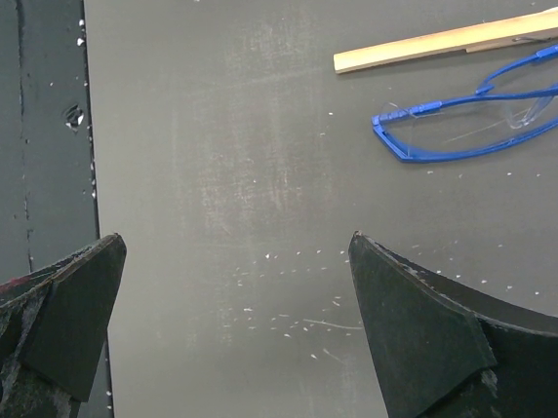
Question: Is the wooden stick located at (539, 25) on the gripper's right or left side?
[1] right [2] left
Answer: 1

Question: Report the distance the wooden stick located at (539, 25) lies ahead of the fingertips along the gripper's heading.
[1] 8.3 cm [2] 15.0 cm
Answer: 2

